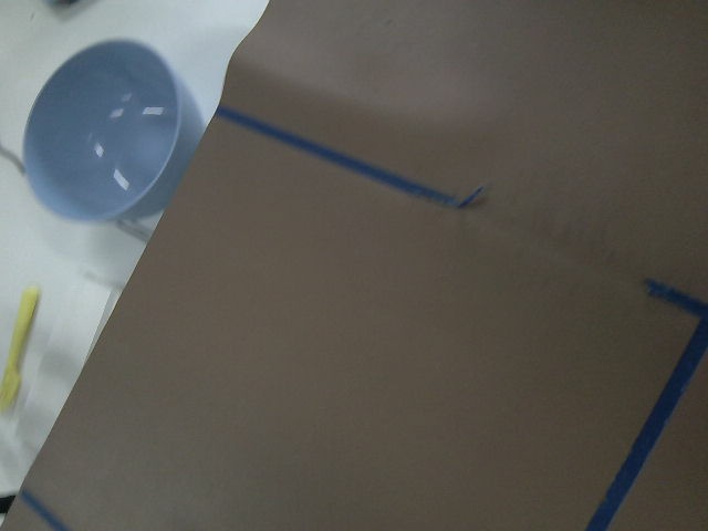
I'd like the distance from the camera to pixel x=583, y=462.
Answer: 32.1 centimetres
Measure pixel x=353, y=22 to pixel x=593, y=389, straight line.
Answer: 32.3 centimetres
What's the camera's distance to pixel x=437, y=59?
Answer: 38.3 centimetres
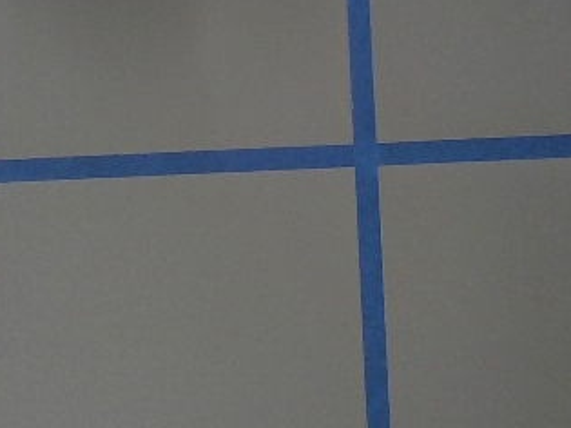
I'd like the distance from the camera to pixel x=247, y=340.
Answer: 36.6 centimetres
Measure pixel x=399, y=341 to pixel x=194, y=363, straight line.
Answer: 8.8 centimetres
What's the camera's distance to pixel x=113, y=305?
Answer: 36.7 centimetres
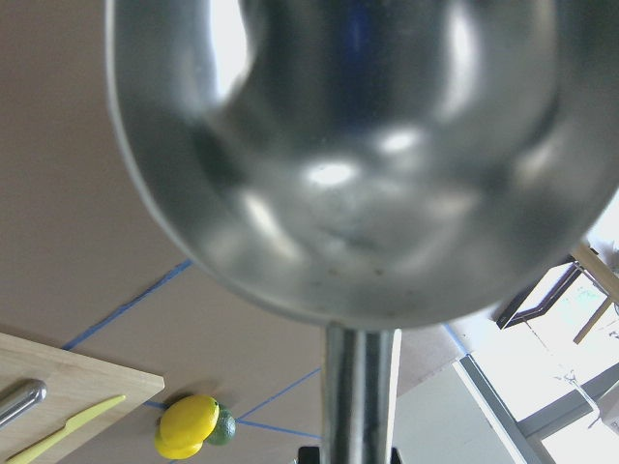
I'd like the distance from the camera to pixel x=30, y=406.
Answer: 45.2 centimetres
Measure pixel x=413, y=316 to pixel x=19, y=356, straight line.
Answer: 45.5 centimetres
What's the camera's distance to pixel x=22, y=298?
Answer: 39.7 centimetres
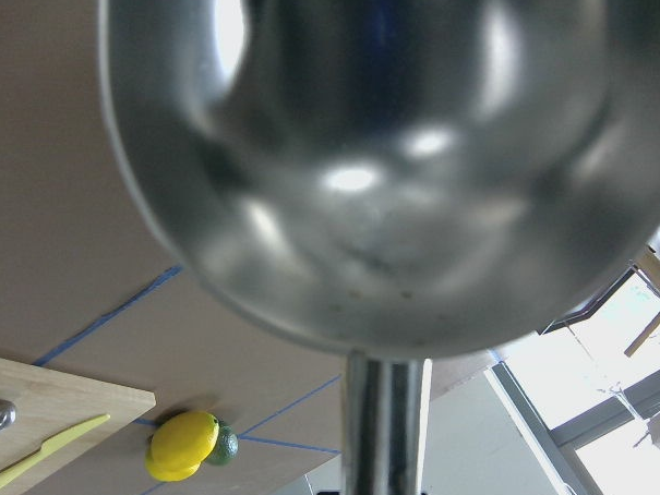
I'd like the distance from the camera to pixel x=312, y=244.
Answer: 11.3 centimetres
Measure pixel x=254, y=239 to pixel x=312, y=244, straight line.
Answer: 1.3 centimetres
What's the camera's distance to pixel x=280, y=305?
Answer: 10.0 centimetres
